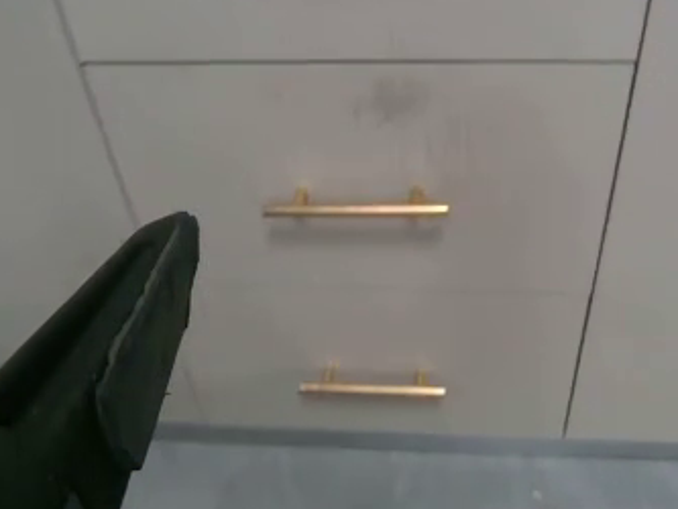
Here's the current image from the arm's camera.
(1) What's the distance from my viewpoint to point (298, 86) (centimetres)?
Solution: 49.8 centimetres.
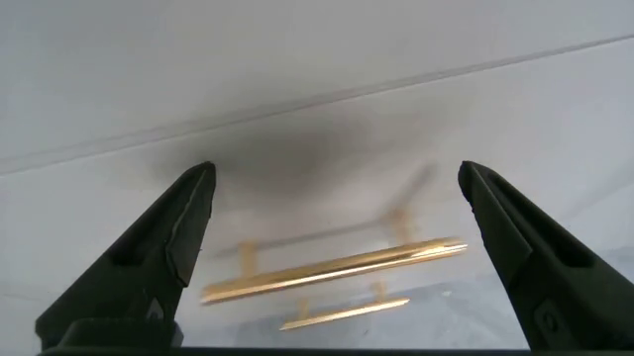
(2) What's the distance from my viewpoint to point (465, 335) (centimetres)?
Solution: 55.0 centimetres.
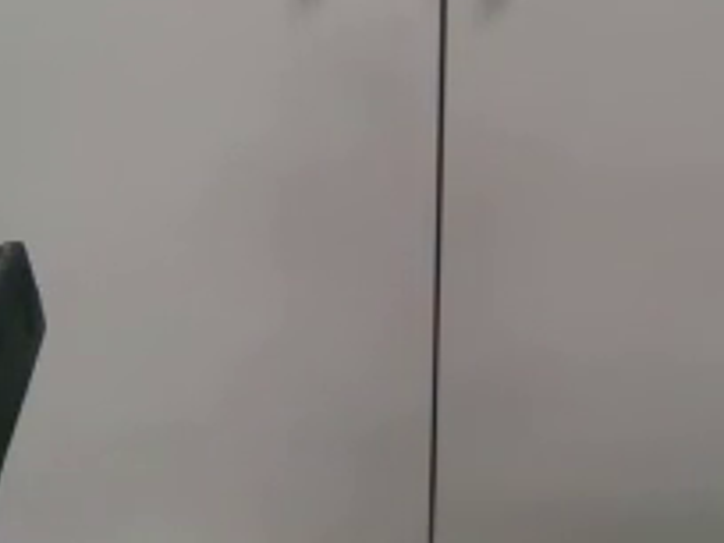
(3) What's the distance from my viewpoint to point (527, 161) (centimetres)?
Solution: 55.3 centimetres.
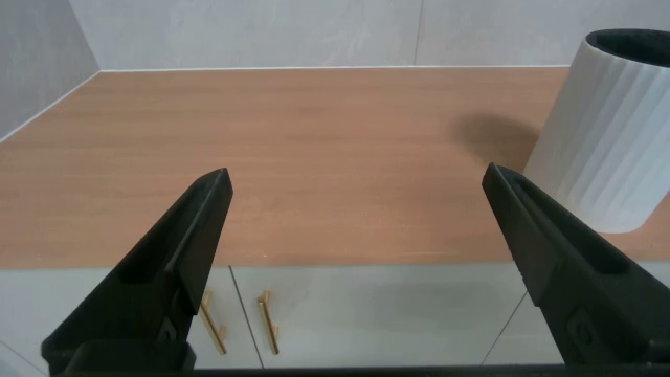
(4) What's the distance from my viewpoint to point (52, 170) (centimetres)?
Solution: 49.0 centimetres.
